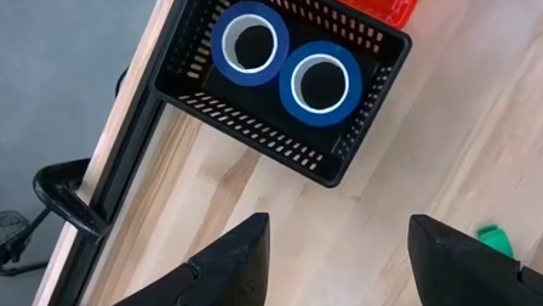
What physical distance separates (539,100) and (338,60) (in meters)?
0.154

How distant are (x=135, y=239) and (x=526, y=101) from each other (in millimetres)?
351

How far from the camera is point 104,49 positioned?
1.334m

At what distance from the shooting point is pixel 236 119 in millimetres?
307

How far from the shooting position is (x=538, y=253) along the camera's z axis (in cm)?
28.5

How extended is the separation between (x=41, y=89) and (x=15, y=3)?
29.7 centimetres

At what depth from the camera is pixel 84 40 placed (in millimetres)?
1352

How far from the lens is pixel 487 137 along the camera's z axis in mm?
289

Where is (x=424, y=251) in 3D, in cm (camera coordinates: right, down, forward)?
(3.7, 2.3, 9.0)

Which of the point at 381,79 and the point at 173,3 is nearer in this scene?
the point at 381,79

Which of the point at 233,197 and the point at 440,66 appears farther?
the point at 233,197

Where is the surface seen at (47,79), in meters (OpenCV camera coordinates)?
(-0.751, -0.246, 1.398)

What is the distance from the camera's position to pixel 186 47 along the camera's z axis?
30.4cm

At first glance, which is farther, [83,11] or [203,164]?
[83,11]

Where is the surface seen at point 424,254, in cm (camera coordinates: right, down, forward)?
(3.7, 2.4, 9.0)

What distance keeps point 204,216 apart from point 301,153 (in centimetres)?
11.5

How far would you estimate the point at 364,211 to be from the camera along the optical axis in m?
0.317

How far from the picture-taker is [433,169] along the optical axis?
0.987 feet

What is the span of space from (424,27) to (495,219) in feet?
0.521

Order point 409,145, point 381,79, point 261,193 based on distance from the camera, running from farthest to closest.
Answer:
point 261,193, point 409,145, point 381,79

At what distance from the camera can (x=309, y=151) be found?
308mm

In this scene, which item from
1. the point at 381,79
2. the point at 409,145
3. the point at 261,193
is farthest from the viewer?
the point at 261,193

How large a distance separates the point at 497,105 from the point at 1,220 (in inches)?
58.02
